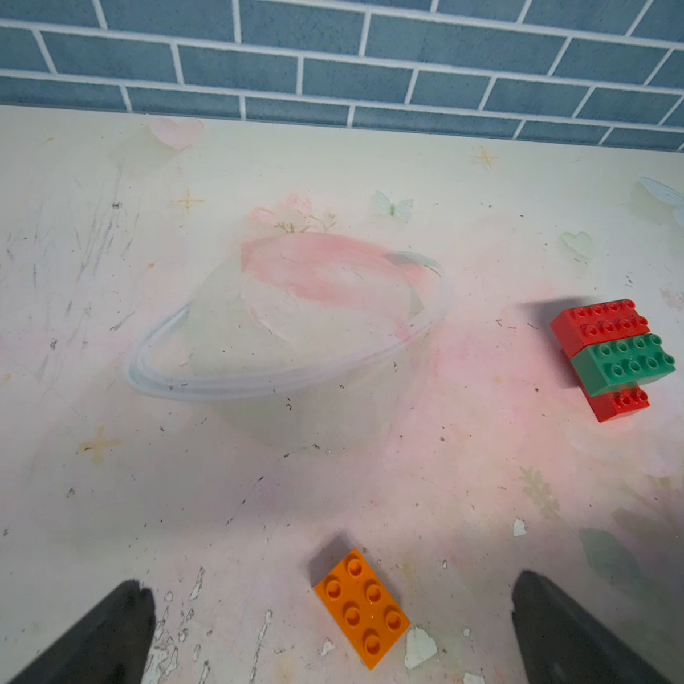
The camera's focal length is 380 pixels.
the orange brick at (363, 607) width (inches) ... 1.2
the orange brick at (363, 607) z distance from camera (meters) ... 0.211
